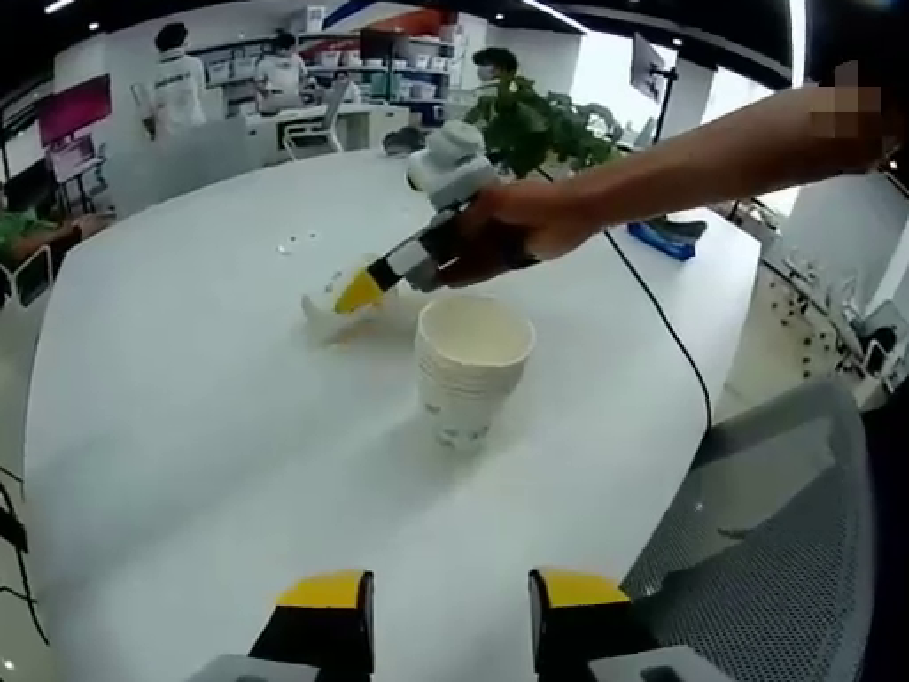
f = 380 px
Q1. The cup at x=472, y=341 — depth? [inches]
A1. about 10.5 in

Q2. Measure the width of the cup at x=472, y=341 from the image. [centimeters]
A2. about 6.7 cm

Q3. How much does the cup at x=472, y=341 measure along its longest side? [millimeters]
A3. about 96 mm

